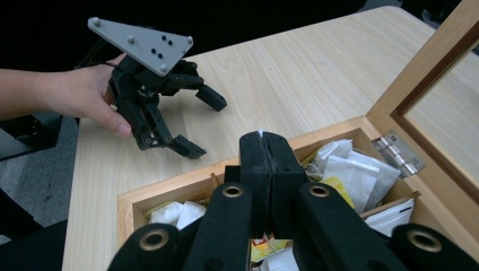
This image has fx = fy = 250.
> Relative to the camera, what is the 3D location of the hinge? Give three values in cm along the axes x right, y down, z forward.
(13.1, 1.7, 19.8)
